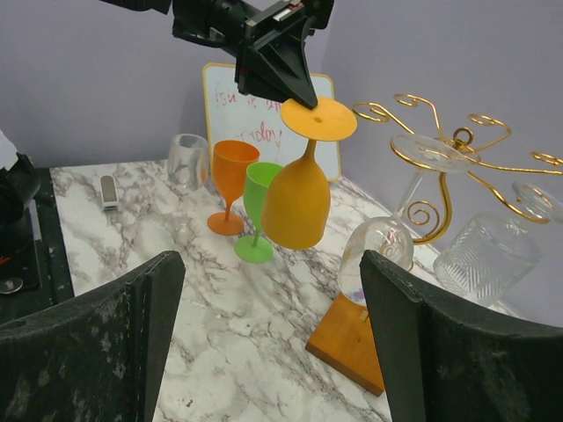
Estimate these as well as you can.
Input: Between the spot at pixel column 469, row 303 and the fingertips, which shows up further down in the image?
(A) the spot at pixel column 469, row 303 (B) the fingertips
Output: A
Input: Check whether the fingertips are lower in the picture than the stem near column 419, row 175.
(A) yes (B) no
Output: A
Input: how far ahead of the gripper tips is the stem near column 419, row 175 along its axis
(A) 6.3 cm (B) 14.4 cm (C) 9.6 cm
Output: B
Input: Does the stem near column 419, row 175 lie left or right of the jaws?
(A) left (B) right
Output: B
